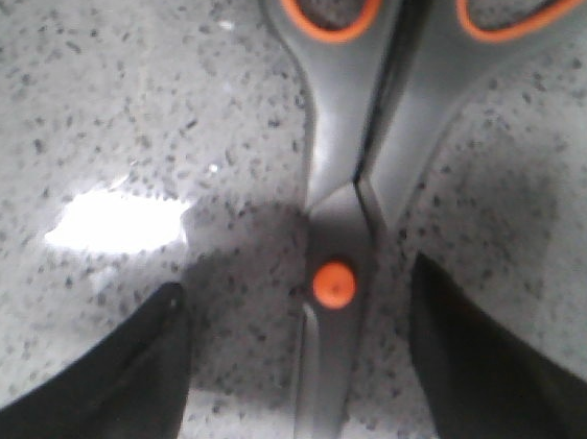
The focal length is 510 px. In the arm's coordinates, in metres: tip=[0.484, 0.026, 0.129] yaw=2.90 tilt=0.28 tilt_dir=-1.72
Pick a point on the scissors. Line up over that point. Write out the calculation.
Scissors: at (391, 76)
Going straight down, the gripper lands at: (307, 303)
Error right in the picture ~ 0.021 m
Error up in the picture ~ 0.055 m
Picture right, in the arm's axes = (cos(yaw), sin(yaw)) = (cos(2.90), sin(2.90)) = (-0.971, 0.239)
Picture up, in the arm's axes = (-sin(yaw), cos(yaw)) = (-0.239, -0.971)
Move = error right * picture right + error up * picture up = 0.021 * (-0.971, 0.239) + 0.055 * (-0.239, -0.971) = (-0.034, -0.048) m
New position = tip + move = (0.484, 0.026) + (-0.034, -0.048) = (0.450, -0.022) m
Length of the move = sqrt((-0.034)**2 + (-0.048)**2) = 0.059 m
Lined up before the move (within 0.02 m)? 0.059 >= 0.02, so no
